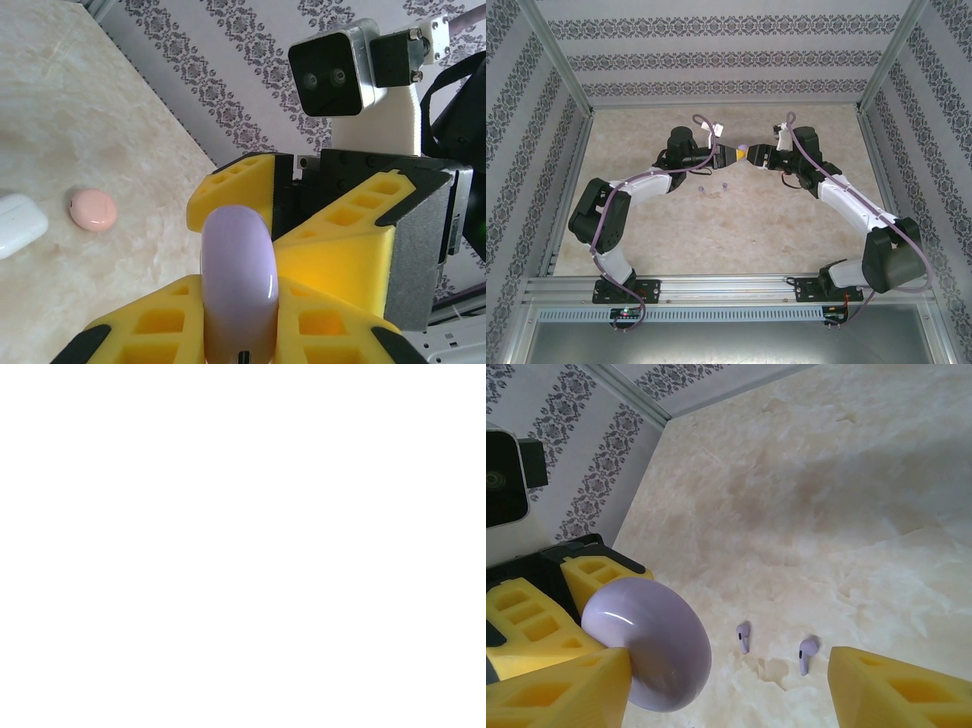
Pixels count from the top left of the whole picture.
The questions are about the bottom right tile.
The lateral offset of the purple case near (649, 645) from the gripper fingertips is 0.024 m to the left.
